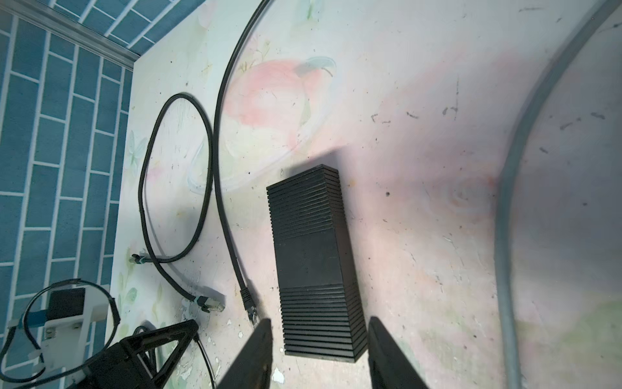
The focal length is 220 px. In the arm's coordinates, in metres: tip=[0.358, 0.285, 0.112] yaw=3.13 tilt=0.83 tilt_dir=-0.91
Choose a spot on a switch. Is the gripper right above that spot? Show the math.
Switch: pixel (313, 256)
Spot straight below the gripper: (382, 287)
Error right in the image ~ -0.046 m
Error up in the image ~ 0.022 m
Image right, in the arm's axes = (cos(yaw), sin(yaw)) = (cos(3.13), sin(3.13)) = (-1.000, 0.012)
Image up, in the arm's axes = (-sin(yaw), cos(yaw)) = (-0.012, -1.000)
Move = error right * image right + error up * image up = -0.046 * (-1.000, 0.012) + 0.022 * (-0.012, -1.000) = (0.046, -0.023) m
Target = tip + move = (0.358, 0.285) + (0.046, -0.023) = (0.404, 0.262) m
Distance to move = sqrt(0.046**2 + (-0.023)**2) = 0.051 m
Lined up (within 0.02 m)? 0.051 >= 0.02, so no
